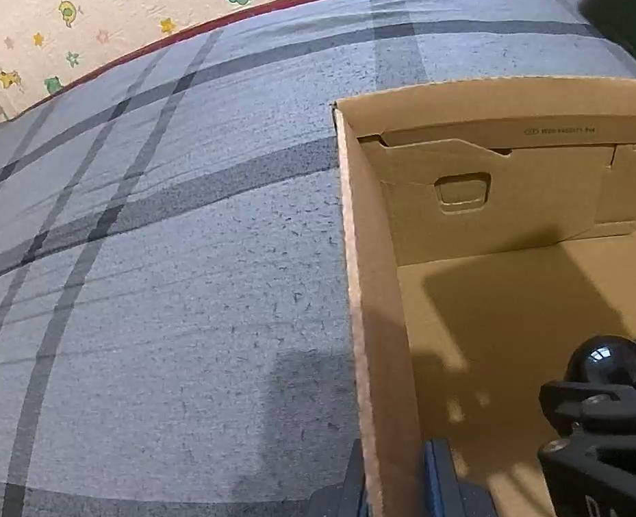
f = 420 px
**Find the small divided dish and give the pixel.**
The camera can't see the small divided dish from here.

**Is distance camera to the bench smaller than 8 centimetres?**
The camera can't see the bench from here.

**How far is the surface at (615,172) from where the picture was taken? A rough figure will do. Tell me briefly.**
Roughly 19 centimetres.

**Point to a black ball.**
(606,359)

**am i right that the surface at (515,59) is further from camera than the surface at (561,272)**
Yes

